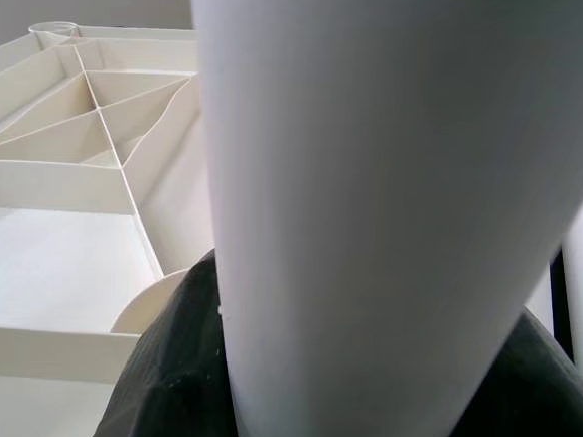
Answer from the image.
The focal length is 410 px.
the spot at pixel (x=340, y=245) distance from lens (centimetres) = 5
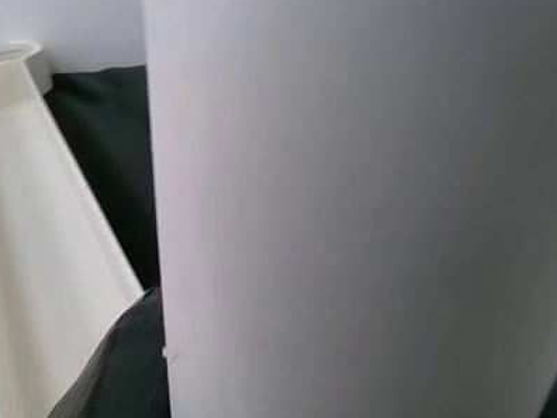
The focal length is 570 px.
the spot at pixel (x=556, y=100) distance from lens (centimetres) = 5
